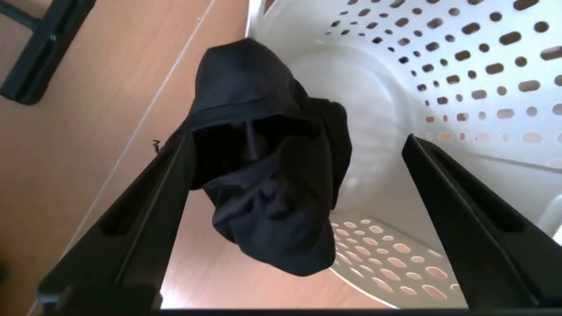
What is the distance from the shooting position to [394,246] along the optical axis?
1.377 ft

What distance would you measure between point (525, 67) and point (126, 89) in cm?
59.8

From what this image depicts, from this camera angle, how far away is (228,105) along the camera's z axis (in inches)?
7.84

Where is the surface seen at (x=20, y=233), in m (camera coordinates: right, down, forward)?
(-0.441, 0.128, 0.480)

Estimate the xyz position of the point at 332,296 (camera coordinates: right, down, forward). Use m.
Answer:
(0.116, 0.291, 0.597)

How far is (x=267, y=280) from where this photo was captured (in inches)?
22.28

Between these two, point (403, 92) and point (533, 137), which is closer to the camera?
point (533, 137)

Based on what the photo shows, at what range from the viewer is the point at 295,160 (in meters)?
0.231

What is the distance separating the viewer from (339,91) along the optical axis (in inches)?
22.12

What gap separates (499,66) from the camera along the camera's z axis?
0.376 m

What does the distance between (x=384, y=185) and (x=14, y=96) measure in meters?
0.661

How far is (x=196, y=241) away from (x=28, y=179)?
30.2cm

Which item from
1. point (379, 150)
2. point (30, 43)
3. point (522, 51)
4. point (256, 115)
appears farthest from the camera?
point (379, 150)

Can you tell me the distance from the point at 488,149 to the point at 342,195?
0.859 ft

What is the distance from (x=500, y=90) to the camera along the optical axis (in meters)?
0.392

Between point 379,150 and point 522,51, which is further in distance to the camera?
point 379,150

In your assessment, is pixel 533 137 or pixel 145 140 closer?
pixel 533 137

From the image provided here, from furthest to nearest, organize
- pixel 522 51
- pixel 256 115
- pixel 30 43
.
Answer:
pixel 30 43
pixel 522 51
pixel 256 115

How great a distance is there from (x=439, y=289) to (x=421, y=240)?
0.111 meters

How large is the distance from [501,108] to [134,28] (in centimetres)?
59.9

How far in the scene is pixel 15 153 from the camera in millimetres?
469

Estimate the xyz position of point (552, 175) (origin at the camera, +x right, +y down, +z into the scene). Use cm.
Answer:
(33.8, 2.0, 34.0)

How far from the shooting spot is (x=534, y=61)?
0.340 meters
